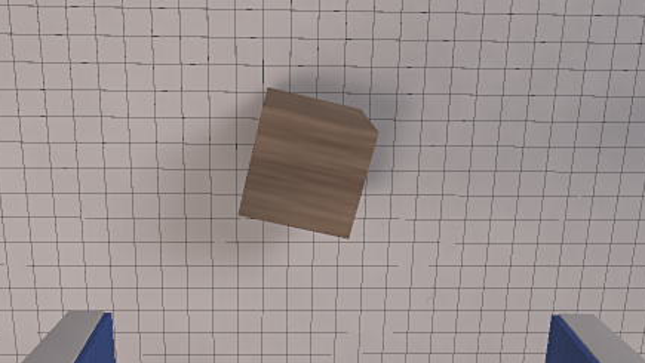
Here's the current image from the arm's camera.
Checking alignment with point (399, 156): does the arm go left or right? right
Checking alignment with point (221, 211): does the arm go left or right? left
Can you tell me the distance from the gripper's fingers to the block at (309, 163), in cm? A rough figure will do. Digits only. 7
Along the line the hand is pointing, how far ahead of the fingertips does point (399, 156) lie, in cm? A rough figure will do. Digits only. 10
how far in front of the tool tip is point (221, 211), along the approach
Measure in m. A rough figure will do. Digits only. 0.10
